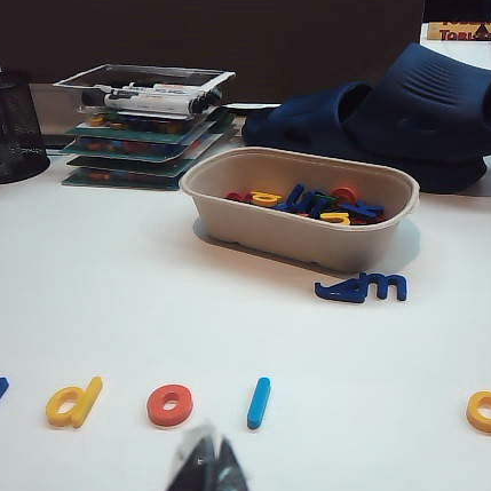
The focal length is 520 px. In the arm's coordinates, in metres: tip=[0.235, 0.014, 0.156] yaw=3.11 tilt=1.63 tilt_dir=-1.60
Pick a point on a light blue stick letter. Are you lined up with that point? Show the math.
Light blue stick letter: pixel (259, 402)
Where the gripper would land, going straight down: below the picture
Error right in the picture ≈ -0.001 m
Error up in the picture ≈ 0.141 m
Picture right, in the arm's axes = (cos(yaw), sin(yaw)) = (cos(3.11), sin(3.11)) = (-1.000, 0.032)
Picture up, in the arm's axes = (-sin(yaw), cos(yaw)) = (-0.032, -1.000)
Move = error right · picture right + error up · picture up = -0.001 · (-1.000, 0.032) + 0.141 · (-0.032, -1.000) = (-0.004, -0.141) m
New position = tip + move = (0.235, 0.014) + (-0.004, -0.141) = (0.231, -0.127) m
Distance to move = √((-0.004)² + (-0.141)²) = 0.141 m
Lined up (within 0.02 m)? 0.141 ≥ 0.02, so no
